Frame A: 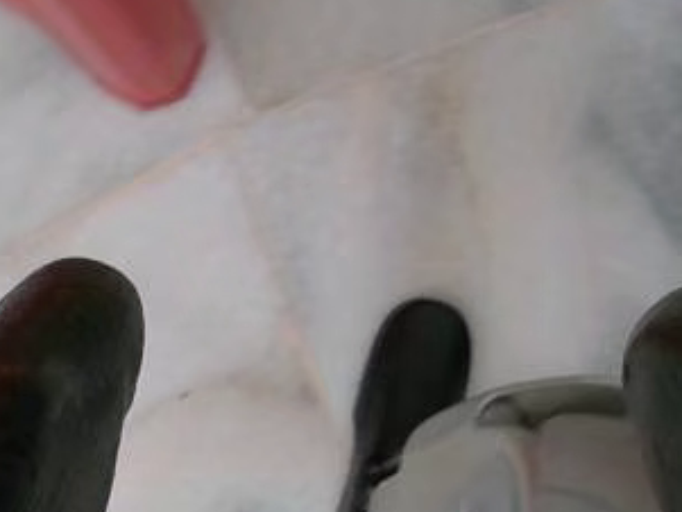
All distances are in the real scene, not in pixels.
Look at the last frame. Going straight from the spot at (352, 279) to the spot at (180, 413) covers 0.151 m.
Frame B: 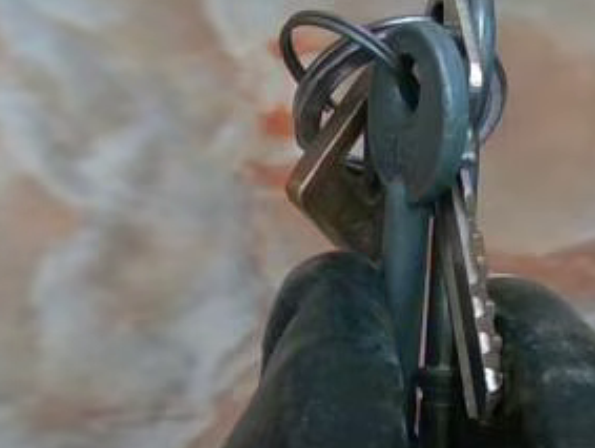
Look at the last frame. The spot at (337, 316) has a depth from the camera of 0.077 m.
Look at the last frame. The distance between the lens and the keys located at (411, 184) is 0.089 m.
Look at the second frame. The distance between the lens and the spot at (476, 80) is 0.087 m.
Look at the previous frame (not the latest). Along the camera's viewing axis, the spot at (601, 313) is 0.645 m out.
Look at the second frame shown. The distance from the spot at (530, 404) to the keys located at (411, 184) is 0.030 m.
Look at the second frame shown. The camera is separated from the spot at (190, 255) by 0.261 m.
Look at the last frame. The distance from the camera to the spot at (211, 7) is 0.215 m.
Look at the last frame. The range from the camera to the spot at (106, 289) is 0.263 m.
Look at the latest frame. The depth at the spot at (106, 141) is 0.232 m.
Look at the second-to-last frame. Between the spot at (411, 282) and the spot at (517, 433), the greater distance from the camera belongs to the spot at (411, 282).
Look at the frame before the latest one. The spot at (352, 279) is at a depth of 0.642 m.
